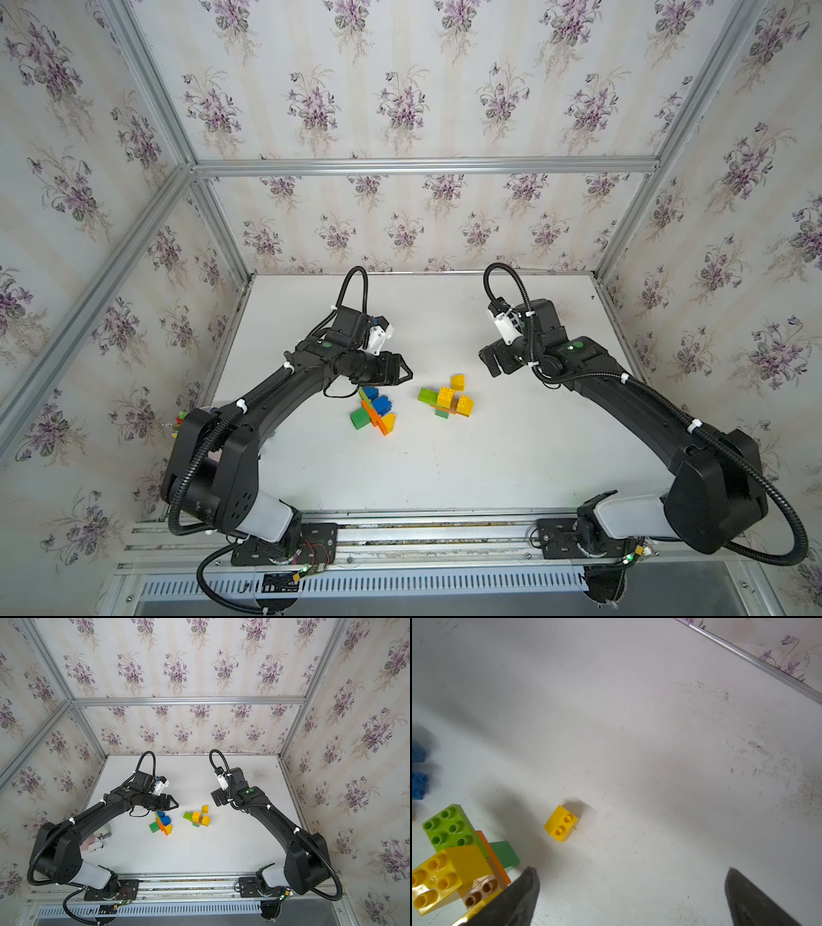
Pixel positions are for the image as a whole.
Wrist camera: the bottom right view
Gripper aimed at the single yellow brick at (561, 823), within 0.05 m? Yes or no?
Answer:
No
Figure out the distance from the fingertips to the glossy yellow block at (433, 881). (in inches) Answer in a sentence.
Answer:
The distance from the fingertips to the glossy yellow block at (433, 881) is 6.2 in.
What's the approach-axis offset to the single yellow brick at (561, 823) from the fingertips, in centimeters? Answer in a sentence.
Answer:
In the pointing direction, the distance still to close between the jaws and the single yellow brick at (561, 823) is 11.3 cm.
